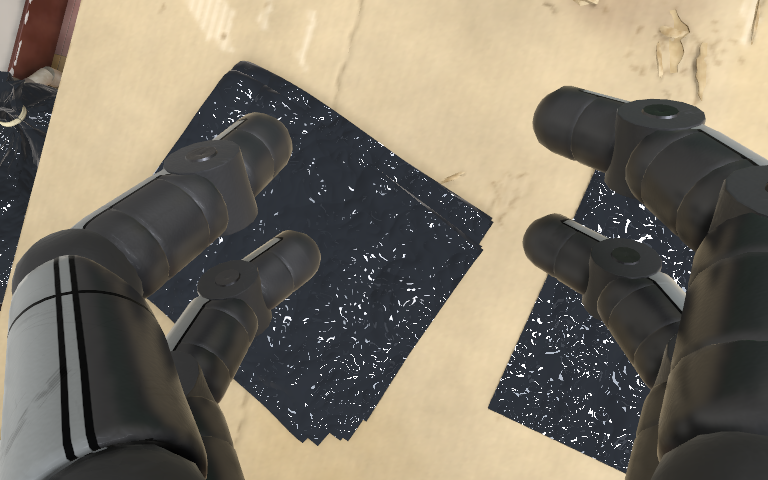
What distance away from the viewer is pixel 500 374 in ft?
1.167

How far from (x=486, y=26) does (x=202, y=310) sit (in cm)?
32.0

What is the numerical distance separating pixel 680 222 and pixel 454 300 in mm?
281

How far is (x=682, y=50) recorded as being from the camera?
34.0cm

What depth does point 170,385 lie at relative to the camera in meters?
0.059

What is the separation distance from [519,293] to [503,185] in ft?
0.261

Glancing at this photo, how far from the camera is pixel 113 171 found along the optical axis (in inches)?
15.64

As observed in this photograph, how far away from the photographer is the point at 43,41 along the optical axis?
4.035 feet

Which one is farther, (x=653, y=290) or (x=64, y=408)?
(x=653, y=290)

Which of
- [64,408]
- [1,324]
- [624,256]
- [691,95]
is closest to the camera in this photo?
[64,408]

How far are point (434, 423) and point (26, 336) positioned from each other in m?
0.335

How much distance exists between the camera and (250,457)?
380 mm

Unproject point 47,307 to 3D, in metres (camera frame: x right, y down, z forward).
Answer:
(-0.044, 0.009, 0.064)

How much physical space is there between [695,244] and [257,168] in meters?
0.088

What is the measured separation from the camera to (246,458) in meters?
0.380

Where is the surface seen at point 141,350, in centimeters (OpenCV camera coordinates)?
(-3.0, 1.4, 6.1)

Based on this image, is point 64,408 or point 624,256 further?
point 624,256

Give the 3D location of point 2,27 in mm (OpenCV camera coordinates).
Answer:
(-885, -493, 1133)

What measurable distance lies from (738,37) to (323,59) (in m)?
0.293

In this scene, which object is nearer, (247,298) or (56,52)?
(247,298)

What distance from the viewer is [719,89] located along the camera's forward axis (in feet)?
1.109

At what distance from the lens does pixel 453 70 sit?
36.2 cm

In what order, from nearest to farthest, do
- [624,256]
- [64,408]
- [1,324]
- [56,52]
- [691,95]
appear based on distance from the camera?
[64,408]
[624,256]
[691,95]
[1,324]
[56,52]
